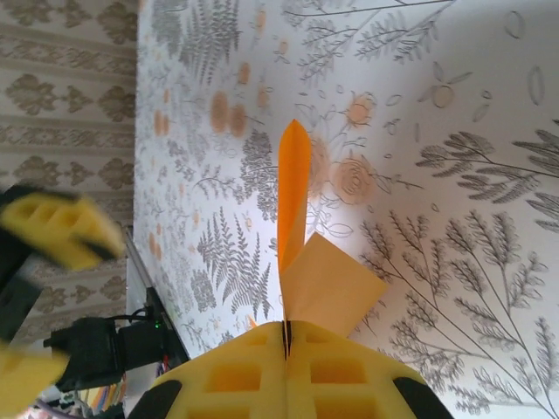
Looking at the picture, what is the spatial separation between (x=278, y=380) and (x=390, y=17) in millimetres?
173

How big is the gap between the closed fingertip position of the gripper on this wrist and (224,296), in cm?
26.8

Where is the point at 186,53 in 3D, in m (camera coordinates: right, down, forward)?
(-0.111, -0.181, 0.395)

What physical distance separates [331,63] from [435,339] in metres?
0.160

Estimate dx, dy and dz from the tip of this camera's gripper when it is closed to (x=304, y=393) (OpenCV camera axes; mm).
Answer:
(3, -4, -35)

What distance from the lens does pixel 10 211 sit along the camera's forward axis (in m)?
0.184

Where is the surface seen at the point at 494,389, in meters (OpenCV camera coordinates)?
(0.087, 0.074, 0.138)

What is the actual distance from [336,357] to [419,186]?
0.368ft

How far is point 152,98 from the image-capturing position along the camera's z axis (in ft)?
1.713

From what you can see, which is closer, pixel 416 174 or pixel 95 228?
pixel 416 174

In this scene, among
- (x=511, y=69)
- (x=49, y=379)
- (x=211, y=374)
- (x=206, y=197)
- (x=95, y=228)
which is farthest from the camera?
(x=206, y=197)

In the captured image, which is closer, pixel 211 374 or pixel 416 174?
pixel 211 374

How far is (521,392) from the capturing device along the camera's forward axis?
130 millimetres

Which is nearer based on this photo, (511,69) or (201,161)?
(511,69)

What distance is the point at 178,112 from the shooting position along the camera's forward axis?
428 millimetres

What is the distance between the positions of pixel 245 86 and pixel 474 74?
0.192 meters

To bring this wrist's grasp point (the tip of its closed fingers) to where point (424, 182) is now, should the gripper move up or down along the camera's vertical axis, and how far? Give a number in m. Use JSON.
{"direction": "up", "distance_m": 0.048}

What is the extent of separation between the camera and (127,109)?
669 mm

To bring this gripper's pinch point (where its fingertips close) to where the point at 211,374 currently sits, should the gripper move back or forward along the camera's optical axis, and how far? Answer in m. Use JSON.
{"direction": "back", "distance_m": 0.026}

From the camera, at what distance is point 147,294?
598mm

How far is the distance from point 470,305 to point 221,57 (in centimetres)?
29.0

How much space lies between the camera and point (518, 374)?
5.12 inches

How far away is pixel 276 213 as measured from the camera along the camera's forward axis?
26.1 cm

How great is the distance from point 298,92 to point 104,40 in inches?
21.55

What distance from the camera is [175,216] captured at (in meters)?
0.464

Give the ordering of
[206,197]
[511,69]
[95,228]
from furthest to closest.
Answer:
[206,197]
[95,228]
[511,69]

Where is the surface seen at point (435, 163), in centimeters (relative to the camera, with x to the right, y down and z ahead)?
(6.9, -2.0, 15.3)
